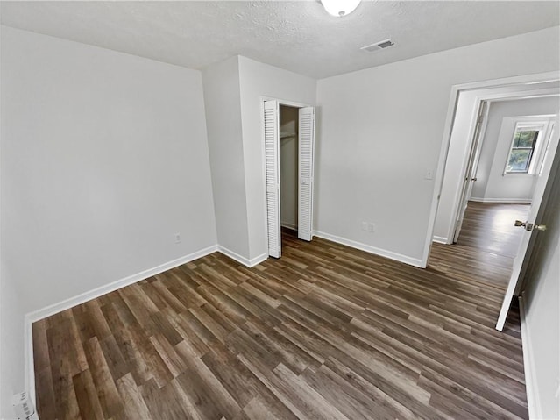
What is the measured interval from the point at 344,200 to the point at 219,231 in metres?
1.94

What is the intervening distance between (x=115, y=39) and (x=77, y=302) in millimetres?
2525

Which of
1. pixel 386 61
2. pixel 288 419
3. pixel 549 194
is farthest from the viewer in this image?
pixel 386 61

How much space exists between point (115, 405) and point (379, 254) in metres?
3.11

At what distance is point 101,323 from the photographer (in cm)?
208

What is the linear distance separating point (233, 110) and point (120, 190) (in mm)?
1498

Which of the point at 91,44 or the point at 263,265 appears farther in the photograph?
the point at 263,265

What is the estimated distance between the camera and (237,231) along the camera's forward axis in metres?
3.06

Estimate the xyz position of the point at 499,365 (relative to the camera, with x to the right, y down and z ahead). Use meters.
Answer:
(1.57, 1.11, 1.65)

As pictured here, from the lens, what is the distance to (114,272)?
254cm

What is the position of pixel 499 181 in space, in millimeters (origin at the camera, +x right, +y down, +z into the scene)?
(5947, -783, 6204)

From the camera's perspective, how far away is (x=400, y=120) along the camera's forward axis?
2761 millimetres

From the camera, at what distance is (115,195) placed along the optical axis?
2.43 meters

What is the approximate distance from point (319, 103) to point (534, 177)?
22.0 feet

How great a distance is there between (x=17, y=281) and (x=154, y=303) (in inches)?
43.7

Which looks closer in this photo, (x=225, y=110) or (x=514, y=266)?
(x=514, y=266)

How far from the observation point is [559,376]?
1145mm

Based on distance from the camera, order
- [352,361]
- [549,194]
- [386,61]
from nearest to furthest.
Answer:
[352,361] → [549,194] → [386,61]

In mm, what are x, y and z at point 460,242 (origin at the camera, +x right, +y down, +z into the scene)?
(2912, 523, 3700)

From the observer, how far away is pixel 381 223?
3.15 m

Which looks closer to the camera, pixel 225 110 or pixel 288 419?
pixel 288 419

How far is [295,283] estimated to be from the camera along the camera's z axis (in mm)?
2651

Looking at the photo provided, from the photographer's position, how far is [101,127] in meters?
2.24
